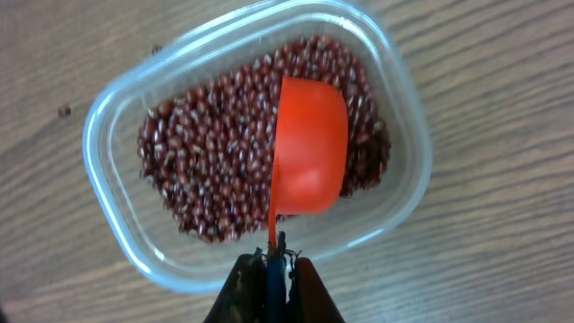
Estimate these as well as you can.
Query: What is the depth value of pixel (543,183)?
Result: around 21cm
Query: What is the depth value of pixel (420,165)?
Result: around 15cm
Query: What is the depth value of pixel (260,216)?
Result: around 20cm
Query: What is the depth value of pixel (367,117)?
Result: around 18cm
